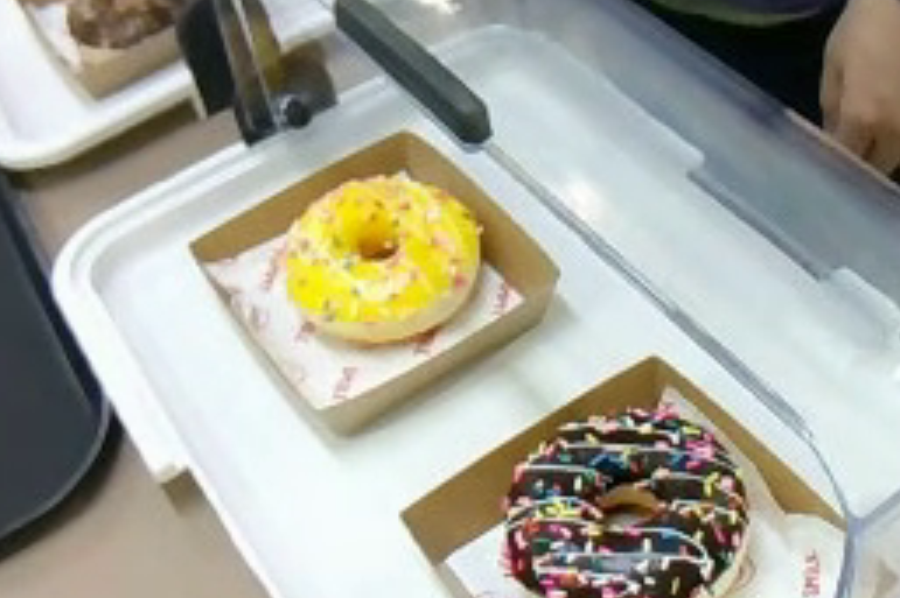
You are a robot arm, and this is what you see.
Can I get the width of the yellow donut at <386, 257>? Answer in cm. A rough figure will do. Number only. 9
